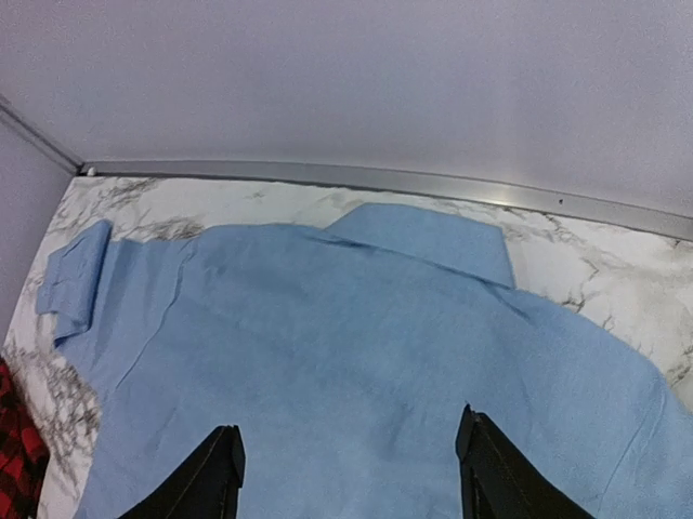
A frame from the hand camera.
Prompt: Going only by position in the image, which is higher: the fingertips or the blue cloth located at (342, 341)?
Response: The blue cloth located at (342, 341) is higher in the image.

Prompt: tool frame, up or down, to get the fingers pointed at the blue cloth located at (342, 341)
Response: For pointing at the blue cloth located at (342, 341), the required vertical shift in the gripper frame is down.

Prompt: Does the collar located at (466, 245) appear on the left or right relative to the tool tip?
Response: To bring the tool in line with the collar, nudge it right.

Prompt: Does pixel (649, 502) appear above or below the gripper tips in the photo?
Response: Pixel (649, 502) appears below the gripper tips in the photo.

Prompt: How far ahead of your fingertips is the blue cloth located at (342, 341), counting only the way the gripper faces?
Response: Only counting the approach direction, the blue cloth located at (342, 341) is forward of the fingertip plane by 14.1 centimetres.

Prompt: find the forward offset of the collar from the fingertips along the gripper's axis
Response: Counting only the direction the gripper points, the collar is ahead of the jaw tips by 16.7 centimetres.

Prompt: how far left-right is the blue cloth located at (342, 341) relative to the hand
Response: Measured left/right from the fingertips, the blue cloth located at (342, 341) sits 0.3 centimetres right.

